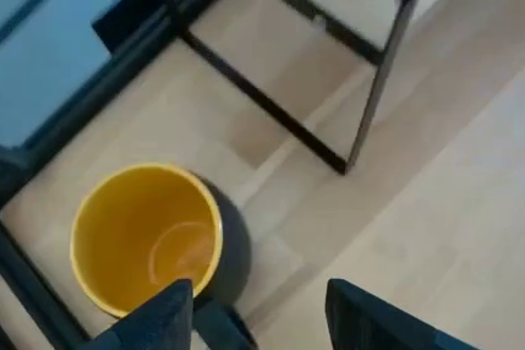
**Question:** Which direction and how far sideways to align the fingertips with the yellow-lined mug near <147, 239>?
**Answer:** left by 65 millimetres

**Question:** What distance along the pointing axis separates the jaws from the yellow-lined mug near <147, 239>?
**Answer:** about 173 millimetres

